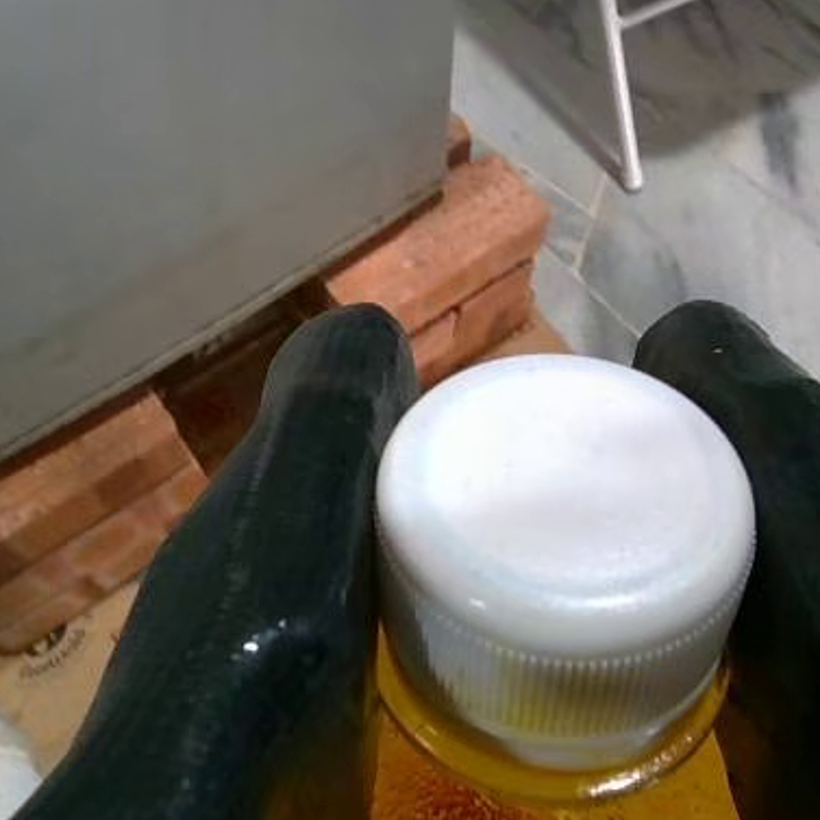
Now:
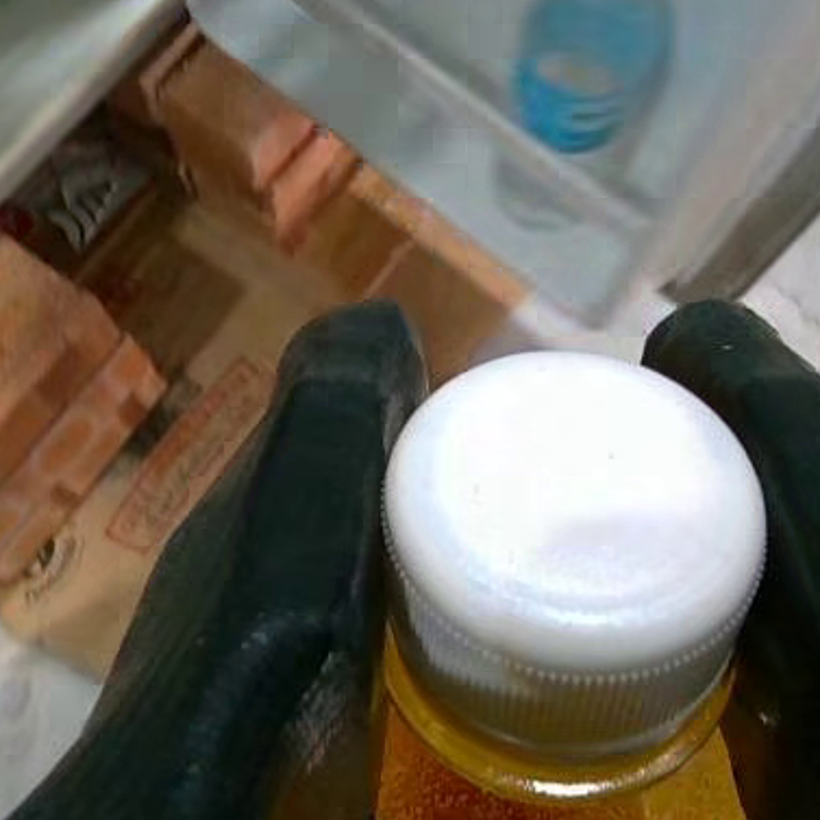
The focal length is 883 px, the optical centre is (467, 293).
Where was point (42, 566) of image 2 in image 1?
[47, 647]
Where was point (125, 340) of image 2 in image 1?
[190, 463]
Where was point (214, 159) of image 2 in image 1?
hidden
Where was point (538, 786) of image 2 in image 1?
moved
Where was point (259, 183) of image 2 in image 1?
hidden
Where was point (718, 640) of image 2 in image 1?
on the gripper
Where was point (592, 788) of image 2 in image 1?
moved
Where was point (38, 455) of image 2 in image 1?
[76, 546]
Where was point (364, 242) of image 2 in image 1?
hidden
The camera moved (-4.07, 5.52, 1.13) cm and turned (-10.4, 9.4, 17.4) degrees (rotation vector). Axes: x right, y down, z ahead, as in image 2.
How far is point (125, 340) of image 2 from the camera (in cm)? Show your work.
Same point in image 1: (190, 463)
Lens distortion: small
Corrected for the turn = (190, 463) rotated by (10.4, -9.4, -17.4) degrees = (76, 408)
Shift in y = 408 - 340 = 68 px
Pixels from centre = 408 - 293 = 115 px
Depth = (focal length * move down - pixels from centre * move ahead) / shift = (883 * 5.52 - 115 * 1.13) / 68 = (4874.16 - 129.95) / 68 = 4744.21 / 68 = 69.8 cm
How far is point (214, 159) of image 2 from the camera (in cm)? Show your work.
Same point in image 1: hidden, so can't triangulate
Estimated depth ≈ 74.9 cm
